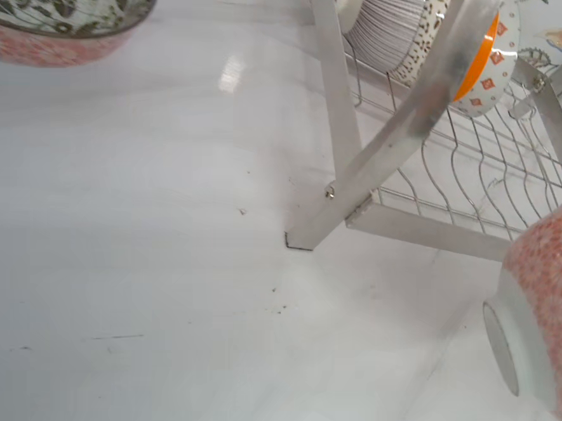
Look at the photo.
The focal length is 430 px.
* **point (468, 382) camera range:** 305mm.
* **point (381, 137) camera range:** 214mm.
* **point (72, 7) camera range:** 295mm.
* **point (397, 58) camera range:** 344mm.
